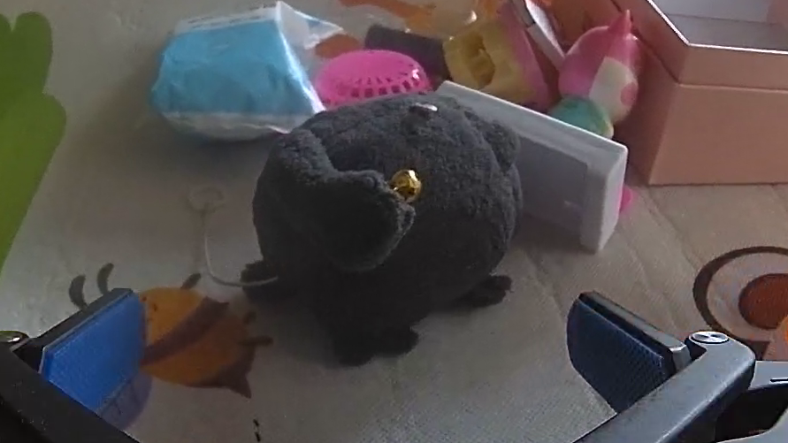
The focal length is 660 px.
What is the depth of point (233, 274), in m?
0.236
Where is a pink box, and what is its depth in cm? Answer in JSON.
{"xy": [776, 73], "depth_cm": 24.2}
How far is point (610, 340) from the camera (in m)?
0.114
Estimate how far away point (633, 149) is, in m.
0.292
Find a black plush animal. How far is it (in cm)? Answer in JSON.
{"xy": [388, 205], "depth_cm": 14.2}
